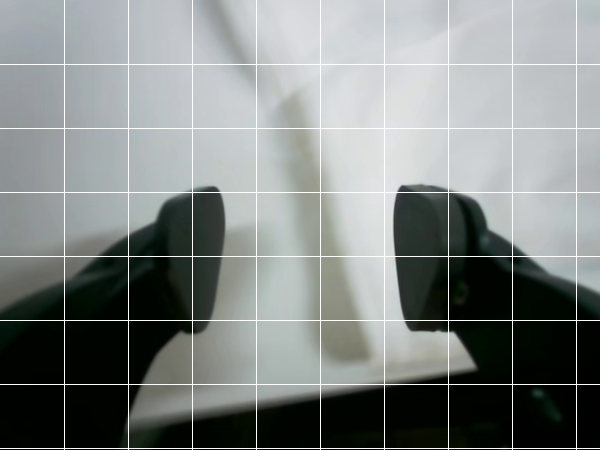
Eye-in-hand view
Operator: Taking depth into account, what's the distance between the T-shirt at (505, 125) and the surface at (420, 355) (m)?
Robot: about 0.125 meters
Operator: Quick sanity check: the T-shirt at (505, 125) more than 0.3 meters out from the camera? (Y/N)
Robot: N
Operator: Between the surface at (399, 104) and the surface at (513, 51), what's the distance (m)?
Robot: about 0.052 meters
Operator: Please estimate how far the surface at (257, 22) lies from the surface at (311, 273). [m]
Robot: about 0.131 meters
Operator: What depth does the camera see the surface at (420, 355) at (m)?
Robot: about 0.182 meters
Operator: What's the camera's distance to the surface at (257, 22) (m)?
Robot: about 0.169 meters
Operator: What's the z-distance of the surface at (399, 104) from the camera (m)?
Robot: about 0.160 meters
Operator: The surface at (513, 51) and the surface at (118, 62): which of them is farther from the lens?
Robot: the surface at (118, 62)
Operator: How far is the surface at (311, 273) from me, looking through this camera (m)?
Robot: about 0.189 meters
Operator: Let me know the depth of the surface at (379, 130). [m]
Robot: about 0.165 meters
